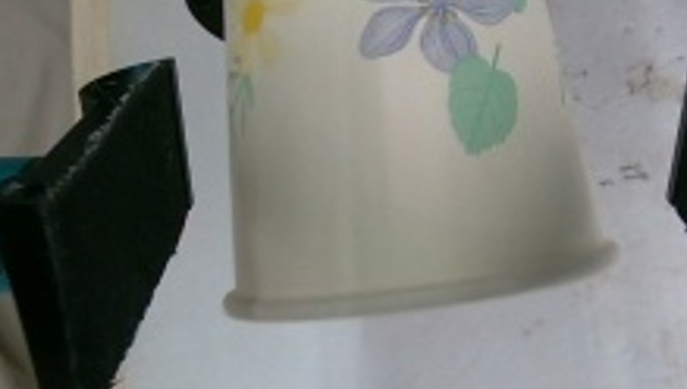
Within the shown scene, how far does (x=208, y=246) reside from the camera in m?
0.213

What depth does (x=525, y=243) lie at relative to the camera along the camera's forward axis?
9.3 cm

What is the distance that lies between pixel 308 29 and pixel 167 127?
0.025m

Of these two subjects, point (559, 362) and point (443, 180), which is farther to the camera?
point (559, 362)

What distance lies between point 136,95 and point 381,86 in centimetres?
3.3

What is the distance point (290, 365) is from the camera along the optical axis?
208 mm

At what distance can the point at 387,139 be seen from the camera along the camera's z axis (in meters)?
0.094

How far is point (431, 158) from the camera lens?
9.3 cm

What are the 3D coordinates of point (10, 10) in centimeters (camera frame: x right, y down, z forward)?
(-17.5, -9.7, 36.0)

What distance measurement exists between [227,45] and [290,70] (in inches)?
0.68

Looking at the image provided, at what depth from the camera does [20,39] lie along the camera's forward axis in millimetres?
359

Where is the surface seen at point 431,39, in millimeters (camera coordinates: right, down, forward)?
(13, -22, 96)

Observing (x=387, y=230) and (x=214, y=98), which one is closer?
(x=387, y=230)

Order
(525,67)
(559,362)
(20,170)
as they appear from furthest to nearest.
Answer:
(559,362), (525,67), (20,170)

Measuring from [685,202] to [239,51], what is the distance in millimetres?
74

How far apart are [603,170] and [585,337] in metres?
0.052

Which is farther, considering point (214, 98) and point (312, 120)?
point (214, 98)

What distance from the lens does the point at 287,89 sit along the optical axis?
10.0cm

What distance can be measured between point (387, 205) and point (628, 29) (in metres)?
0.165

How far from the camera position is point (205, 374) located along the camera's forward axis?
20.8 centimetres

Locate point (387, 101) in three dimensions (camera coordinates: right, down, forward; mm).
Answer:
(6, -13, 95)

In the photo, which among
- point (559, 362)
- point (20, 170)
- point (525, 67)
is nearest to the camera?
point (20, 170)

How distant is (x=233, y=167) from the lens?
0.102 meters
